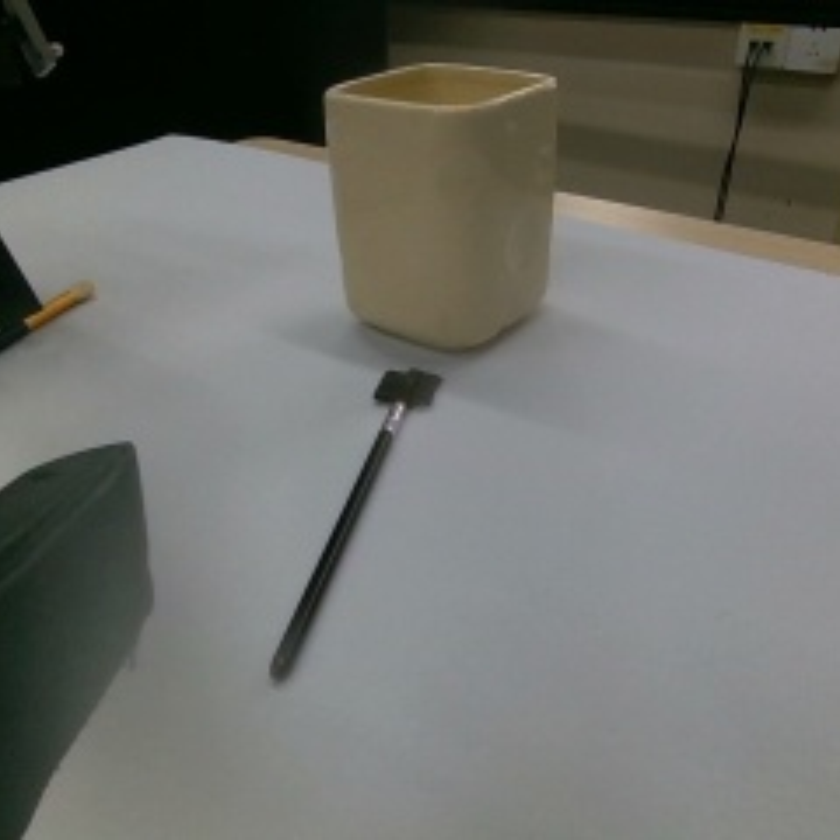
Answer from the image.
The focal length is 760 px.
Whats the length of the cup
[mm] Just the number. 139
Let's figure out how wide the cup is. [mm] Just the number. 98
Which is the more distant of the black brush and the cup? cup
